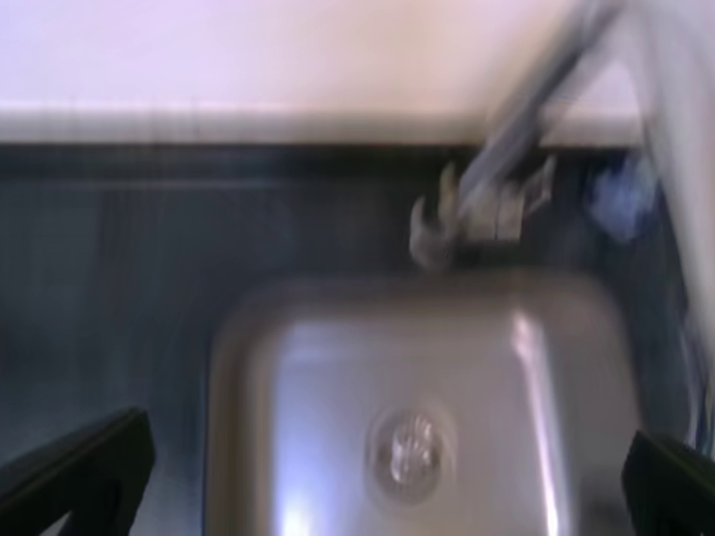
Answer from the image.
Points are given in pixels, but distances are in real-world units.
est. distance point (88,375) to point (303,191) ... 25 cm
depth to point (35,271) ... 44 cm
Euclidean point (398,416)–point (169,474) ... 20 cm
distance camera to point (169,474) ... 41 cm
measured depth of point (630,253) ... 51 cm
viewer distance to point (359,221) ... 49 cm
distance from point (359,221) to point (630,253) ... 30 cm
